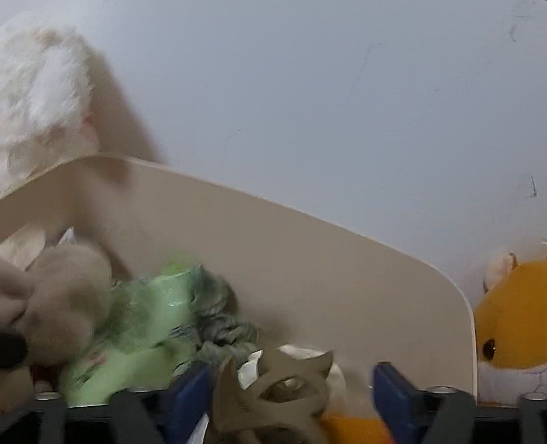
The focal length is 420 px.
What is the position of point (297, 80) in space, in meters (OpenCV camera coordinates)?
(0.015, -0.094, 0.269)

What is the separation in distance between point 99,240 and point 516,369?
0.972ft

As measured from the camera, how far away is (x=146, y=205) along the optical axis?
291mm

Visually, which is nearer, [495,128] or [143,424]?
[143,424]

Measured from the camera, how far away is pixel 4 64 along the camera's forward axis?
24.8 centimetres

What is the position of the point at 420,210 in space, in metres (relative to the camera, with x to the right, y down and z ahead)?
(0.097, -0.009, 0.269)

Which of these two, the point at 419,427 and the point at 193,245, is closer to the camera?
the point at 419,427

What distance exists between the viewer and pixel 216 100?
302mm

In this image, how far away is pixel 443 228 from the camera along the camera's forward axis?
26.6cm

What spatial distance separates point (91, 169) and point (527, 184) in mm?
291

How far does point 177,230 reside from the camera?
0.293m

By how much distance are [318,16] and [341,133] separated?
79 millimetres

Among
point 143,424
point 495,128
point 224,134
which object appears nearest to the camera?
point 143,424

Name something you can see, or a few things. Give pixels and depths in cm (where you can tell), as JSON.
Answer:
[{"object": "blurred taupe plush toy", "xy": [15, 292], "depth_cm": 18.5}, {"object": "white fluffy plush rabbit", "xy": [24, 99], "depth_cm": 25.6}, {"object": "beige storage bin", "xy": [301, 224], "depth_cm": 26.3}, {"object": "brown claw-shaped clip", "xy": [271, 414]}]

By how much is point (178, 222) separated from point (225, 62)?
0.385 ft

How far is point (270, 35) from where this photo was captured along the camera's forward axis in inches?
10.36

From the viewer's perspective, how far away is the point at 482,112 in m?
0.225

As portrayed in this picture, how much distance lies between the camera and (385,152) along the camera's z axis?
26.5 centimetres
